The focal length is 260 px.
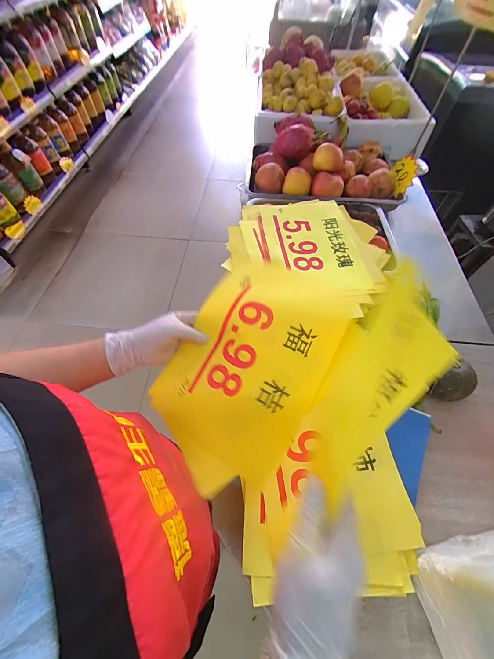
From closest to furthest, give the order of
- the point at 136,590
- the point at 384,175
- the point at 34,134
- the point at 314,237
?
1. the point at 136,590
2. the point at 314,237
3. the point at 384,175
4. the point at 34,134

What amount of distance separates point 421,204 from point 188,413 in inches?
35.00

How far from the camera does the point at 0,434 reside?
17.4cm

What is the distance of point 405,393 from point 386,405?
2.8 centimetres

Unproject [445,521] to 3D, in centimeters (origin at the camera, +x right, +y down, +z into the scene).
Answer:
(31.7, 30.6, 42.3)

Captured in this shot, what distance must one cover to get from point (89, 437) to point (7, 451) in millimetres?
52

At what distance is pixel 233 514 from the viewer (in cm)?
40.3

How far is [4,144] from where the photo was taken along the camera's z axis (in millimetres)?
1512

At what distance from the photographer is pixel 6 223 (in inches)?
65.17

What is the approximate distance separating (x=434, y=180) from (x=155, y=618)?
2456mm

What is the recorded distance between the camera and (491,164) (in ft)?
5.435

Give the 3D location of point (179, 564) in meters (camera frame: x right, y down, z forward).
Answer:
(-0.056, 0.193, 0.217)

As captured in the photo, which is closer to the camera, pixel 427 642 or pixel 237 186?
pixel 427 642

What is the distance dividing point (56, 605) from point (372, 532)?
0.391 meters

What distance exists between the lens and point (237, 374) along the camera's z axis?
1.262 ft

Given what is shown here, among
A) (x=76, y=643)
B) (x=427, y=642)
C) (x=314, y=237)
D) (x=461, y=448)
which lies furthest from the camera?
(x=314, y=237)

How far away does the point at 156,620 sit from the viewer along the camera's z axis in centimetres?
16.8

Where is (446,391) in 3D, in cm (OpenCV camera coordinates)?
(36.0, 11.2, 47.8)

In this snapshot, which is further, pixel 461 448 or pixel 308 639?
pixel 461 448

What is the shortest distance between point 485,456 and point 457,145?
1.984 meters

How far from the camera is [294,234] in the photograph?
659 millimetres

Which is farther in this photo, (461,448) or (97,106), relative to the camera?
(97,106)

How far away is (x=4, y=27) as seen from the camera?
1.389 metres
